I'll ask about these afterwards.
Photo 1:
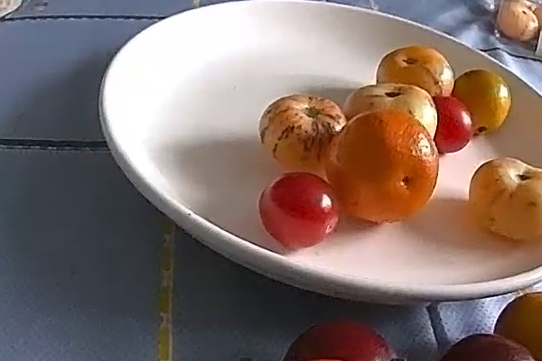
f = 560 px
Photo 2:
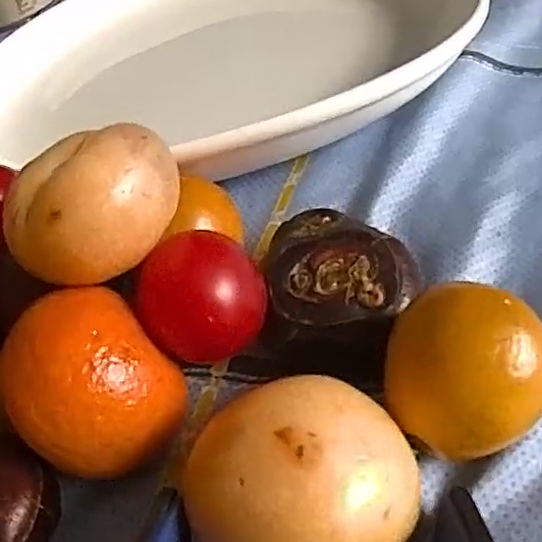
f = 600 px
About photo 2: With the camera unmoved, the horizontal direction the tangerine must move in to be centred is right.
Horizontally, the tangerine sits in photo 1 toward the right.
